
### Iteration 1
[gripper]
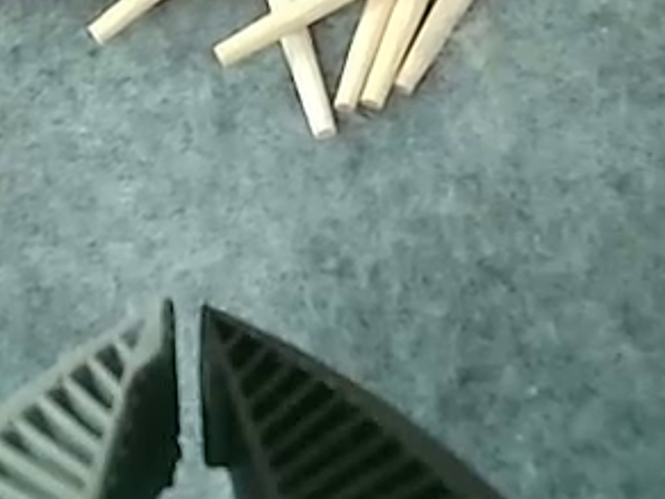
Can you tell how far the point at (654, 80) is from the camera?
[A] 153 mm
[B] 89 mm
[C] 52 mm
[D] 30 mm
[A]

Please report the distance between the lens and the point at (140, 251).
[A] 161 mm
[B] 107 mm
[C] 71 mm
[A]


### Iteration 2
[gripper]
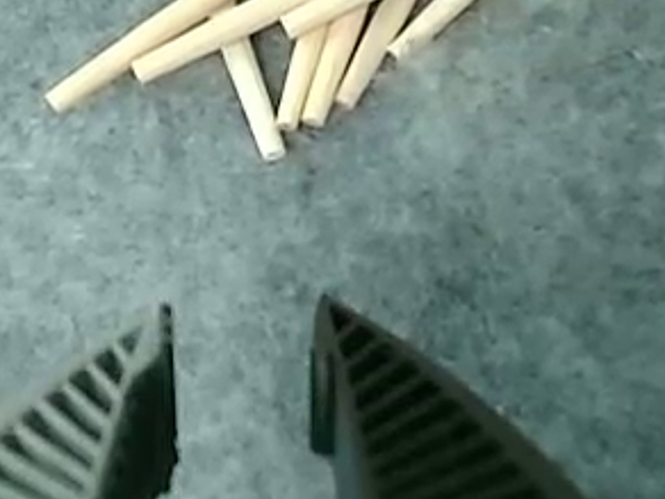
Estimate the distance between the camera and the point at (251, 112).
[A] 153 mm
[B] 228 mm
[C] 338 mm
[A]

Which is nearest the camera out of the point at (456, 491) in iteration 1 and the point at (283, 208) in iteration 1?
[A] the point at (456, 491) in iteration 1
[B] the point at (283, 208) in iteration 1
[A]

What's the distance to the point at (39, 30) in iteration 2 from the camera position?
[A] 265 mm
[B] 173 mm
[B]

